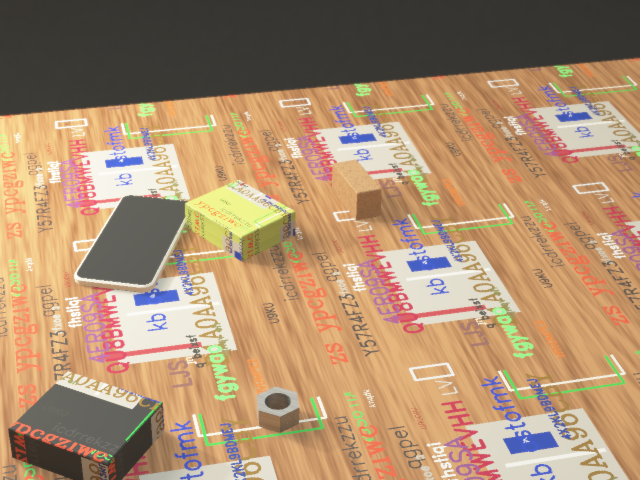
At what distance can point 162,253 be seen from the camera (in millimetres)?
1203

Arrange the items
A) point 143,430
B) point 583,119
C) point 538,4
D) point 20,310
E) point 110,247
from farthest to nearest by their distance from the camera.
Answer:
point 538,4, point 583,119, point 110,247, point 20,310, point 143,430

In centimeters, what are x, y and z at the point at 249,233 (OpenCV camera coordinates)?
(-6.6, -0.6, 119.9)

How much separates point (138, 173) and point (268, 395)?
413 millimetres

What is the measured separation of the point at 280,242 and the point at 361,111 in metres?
0.298

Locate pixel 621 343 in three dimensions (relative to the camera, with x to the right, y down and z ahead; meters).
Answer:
(0.262, 0.090, 1.110)

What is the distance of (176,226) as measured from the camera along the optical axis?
1.244m

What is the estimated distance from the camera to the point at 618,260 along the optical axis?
1222mm

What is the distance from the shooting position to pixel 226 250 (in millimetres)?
1219

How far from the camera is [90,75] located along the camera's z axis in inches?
131.62

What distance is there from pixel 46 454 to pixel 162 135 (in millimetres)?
544

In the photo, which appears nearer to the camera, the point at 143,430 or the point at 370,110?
the point at 143,430

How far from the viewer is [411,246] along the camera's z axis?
48.68 inches

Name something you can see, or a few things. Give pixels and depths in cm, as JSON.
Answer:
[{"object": "phone", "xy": [134, 244], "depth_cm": 121.6}]

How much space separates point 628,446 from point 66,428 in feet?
1.421

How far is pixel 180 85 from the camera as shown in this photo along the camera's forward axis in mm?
3302

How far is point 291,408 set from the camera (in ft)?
3.290

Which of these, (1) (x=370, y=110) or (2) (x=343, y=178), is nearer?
(2) (x=343, y=178)
